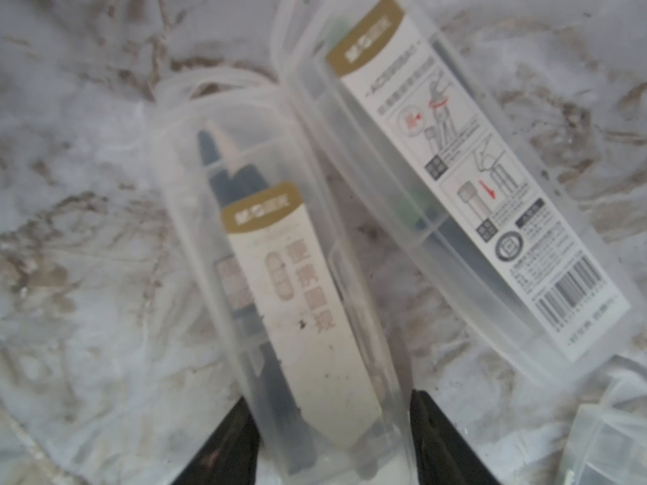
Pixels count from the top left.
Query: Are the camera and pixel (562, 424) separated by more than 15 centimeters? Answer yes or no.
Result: No
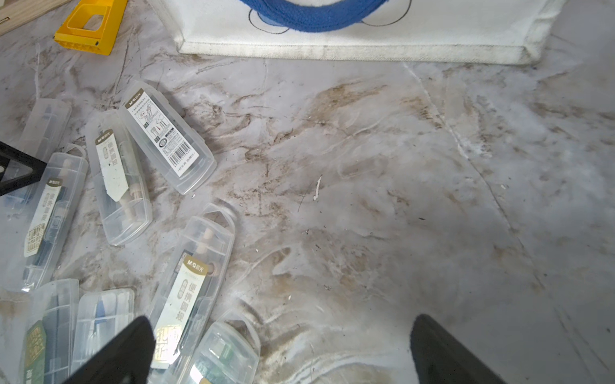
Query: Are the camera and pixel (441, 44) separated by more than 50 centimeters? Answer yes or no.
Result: No
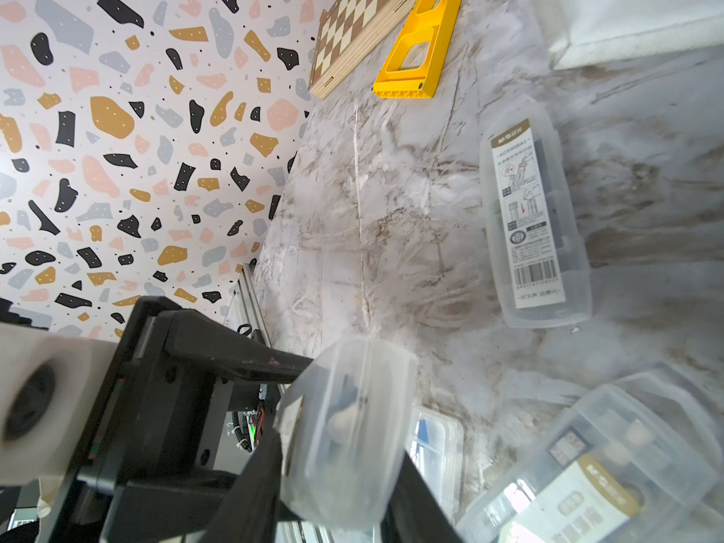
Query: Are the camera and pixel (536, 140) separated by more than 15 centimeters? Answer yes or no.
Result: Yes
